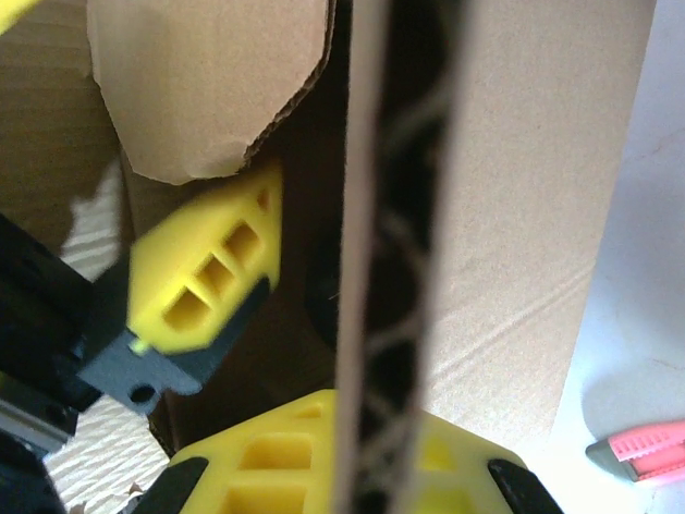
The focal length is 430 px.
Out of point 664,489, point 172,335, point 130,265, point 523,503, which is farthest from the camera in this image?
point 664,489

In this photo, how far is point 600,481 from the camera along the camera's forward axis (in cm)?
31.0

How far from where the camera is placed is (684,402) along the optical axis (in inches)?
11.16

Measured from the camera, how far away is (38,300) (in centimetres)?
12.2

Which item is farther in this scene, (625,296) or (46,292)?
(625,296)

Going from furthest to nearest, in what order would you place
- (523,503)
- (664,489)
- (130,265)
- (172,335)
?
(664,489), (130,265), (172,335), (523,503)

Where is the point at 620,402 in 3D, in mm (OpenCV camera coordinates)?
(201, 105, 306)

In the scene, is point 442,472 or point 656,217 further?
point 656,217

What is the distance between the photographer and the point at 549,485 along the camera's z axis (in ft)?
1.089

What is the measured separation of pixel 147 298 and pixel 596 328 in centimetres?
32.6

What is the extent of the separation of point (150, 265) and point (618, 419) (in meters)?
0.336

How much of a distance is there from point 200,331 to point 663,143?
344 millimetres

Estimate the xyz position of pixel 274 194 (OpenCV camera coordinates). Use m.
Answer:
(-0.019, -0.018, 0.121)

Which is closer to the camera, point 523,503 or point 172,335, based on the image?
point 523,503

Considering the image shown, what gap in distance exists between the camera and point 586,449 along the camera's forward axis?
0.316 meters

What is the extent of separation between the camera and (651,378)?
0.296 meters

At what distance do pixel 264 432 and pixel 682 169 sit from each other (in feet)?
1.137

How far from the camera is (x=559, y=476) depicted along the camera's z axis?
1.075ft

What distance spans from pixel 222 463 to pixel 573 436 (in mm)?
343

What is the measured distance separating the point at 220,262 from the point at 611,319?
310mm

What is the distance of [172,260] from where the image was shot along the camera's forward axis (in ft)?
0.359

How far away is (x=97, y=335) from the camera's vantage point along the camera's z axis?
0.108 metres

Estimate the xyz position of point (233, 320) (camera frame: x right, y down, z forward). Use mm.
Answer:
(-30, 17, 117)
